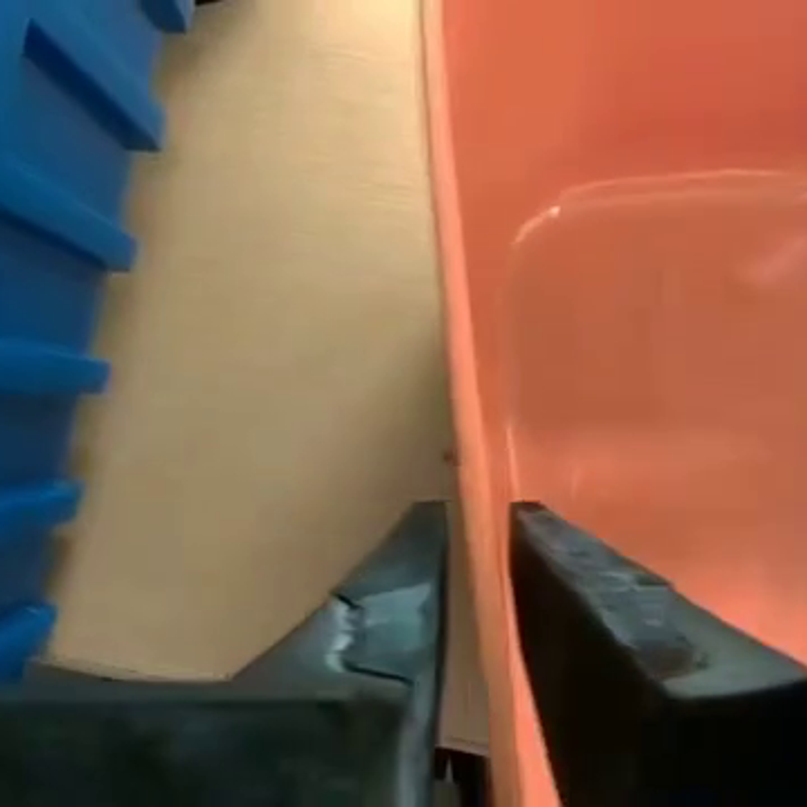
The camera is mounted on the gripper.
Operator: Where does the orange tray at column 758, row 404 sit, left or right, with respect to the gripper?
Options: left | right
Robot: right
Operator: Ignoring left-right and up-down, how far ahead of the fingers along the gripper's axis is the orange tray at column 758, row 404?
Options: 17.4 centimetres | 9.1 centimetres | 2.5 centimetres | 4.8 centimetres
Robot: 9.1 centimetres
